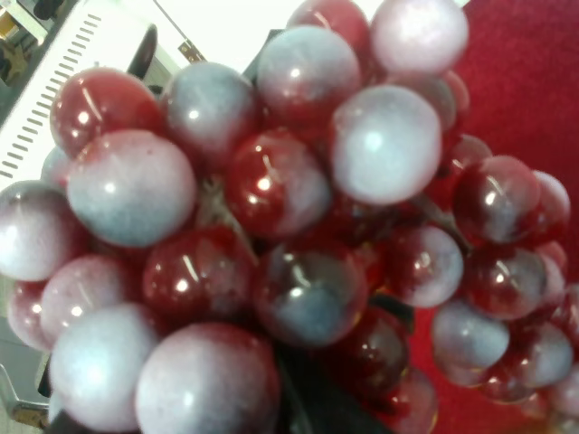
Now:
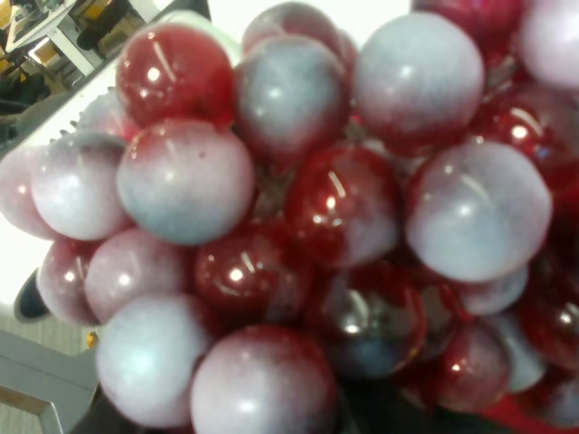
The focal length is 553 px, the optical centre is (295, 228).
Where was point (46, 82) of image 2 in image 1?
[8, 54]
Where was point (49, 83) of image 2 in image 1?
[11, 55]
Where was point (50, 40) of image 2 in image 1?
[8, 12]
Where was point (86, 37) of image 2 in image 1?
[43, 8]
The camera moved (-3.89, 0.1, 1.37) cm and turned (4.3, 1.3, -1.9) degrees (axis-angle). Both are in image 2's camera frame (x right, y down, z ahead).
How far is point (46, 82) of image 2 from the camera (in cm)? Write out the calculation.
Match in image 1: (8, 54)
Lens distortion: small
With the camera's turn undone = (8, 54) rotated by (-4.3, -1.3, 1.9) degrees = (3, 87)
Shift in x = 3 - 46 = -43 px
Pixels from centre = 3 - 295 = -292 px
Depth = (focal length × move right - pixels from centre × move ahead) / shift = (553 × (-3.89) - (-292) × 1.37) / (-43) = (-2151.17 - (-400.04)) / (-43) = -1751.13 / (-43) = 40.7 cm
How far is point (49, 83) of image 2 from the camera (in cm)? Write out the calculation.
Match in image 1: (11, 55)
Lens distortion: small
With the camera's turn undone = (11, 55) rotated by (-4.3, -1.3, 1.9) degrees = (6, 89)
Shift in x = 6 - 49 = -43 px
Pixels from centre = 6 - 295 = -289 px
Depth = (focal length × move right - pixels from centre × move ahead) / shift = (553 × (-3.89) - (-289) × 1.37) / (-43) = (-2151.17 - (-395.93)) / (-43) = -1755.24 / (-43) = 40.8 cm
